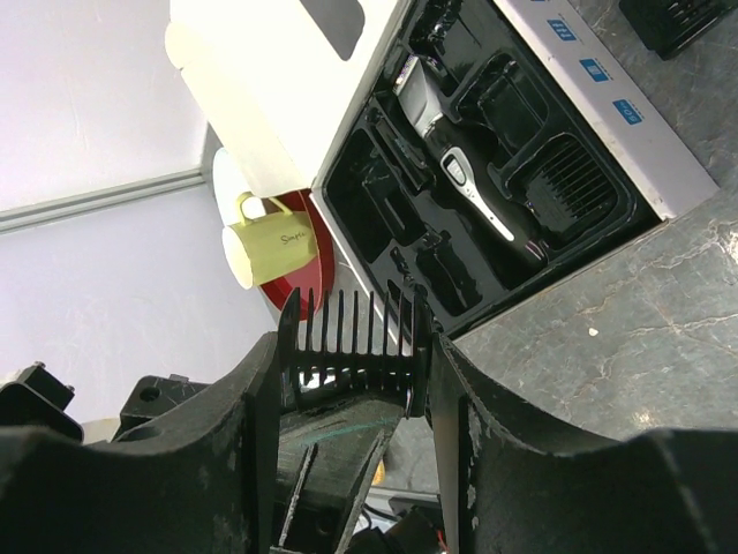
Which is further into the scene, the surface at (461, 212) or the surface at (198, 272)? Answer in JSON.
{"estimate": "surface at (198, 272)"}
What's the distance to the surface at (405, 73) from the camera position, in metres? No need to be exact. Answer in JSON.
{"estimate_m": 0.34}
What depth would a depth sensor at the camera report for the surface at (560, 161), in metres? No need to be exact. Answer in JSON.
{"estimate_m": 0.25}
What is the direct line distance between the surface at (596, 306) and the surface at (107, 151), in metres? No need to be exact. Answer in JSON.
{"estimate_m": 0.82}
